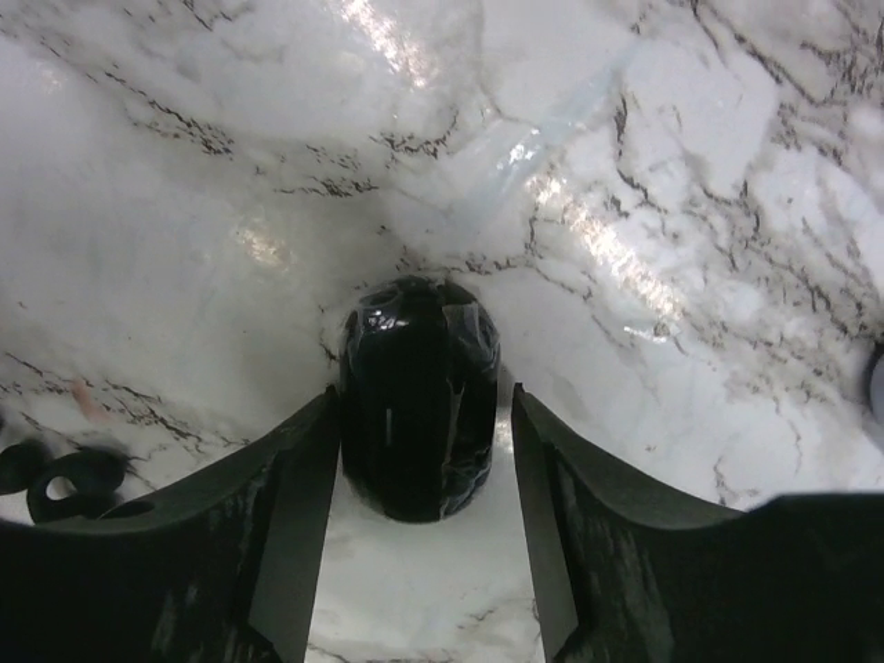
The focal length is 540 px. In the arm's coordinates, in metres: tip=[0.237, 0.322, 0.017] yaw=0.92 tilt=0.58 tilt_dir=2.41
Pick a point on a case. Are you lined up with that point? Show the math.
Case: at (419, 449)
Going straight down, the gripper lands at: (423, 406)
Gap right in the image ≈ -0.002 m
Gap up in the image ≈ -0.003 m
Image right, in the arm's axes = (cos(yaw), sin(yaw)) = (cos(0.92), sin(0.92)) = (0.606, 0.796)
Image up, in the arm's axes = (-sin(yaw), cos(yaw)) = (-0.796, 0.606)
Move = gap right × image right + gap up × image up = -0.002 × (0.606, 0.796) + (-0.003) × (-0.796, 0.606) = (0.001, -0.003) m
New position = tip + move = (0.237, 0.322) + (0.001, -0.003) = (0.238, 0.319) m
Distance to move = √(0.001² + (-0.003)²) = 0.003 m
Lined up (within 0.02 m)? 0.003 < 0.02, so yes
